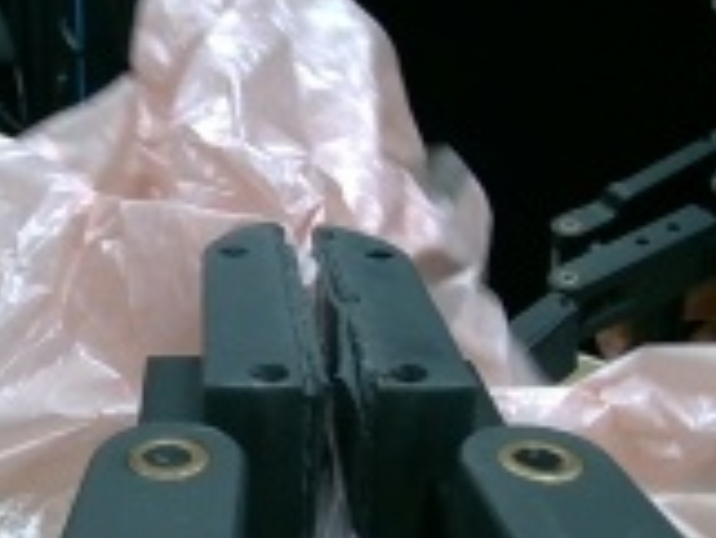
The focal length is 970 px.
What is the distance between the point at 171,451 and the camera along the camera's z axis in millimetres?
77

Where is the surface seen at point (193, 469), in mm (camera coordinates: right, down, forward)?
(-13, 16, 74)

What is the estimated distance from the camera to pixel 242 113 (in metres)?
0.167

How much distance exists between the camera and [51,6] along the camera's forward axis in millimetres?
2648

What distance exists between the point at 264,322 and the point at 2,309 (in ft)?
0.204

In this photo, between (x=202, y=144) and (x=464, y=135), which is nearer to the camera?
(x=202, y=144)

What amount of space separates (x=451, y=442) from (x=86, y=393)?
0.203 ft

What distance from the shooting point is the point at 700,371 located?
0.132 m

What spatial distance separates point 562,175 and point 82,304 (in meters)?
1.352

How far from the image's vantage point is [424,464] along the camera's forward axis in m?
0.086

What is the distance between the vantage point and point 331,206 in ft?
0.502

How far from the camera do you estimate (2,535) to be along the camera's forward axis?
110mm

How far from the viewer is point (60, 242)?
0.150 meters

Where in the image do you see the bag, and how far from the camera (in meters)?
(6,282), 0.142 meters

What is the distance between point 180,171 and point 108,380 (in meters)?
0.043

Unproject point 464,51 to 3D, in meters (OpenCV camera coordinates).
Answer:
(0.152, -0.325, 1.475)

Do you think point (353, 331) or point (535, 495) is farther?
point (353, 331)

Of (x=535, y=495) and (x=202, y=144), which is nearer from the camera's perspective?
(x=535, y=495)
